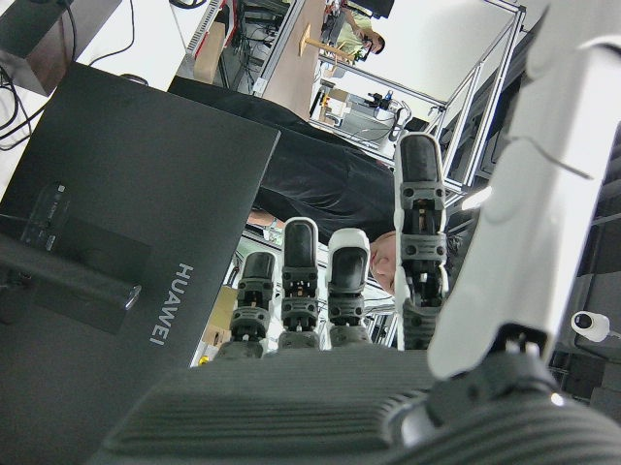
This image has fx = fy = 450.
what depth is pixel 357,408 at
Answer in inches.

3.0in

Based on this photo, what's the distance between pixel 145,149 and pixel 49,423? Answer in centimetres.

36.8cm

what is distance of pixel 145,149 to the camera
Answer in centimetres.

60.7cm

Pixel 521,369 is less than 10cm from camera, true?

yes

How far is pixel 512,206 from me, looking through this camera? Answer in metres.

0.081m

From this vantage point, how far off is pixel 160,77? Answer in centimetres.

112.4cm

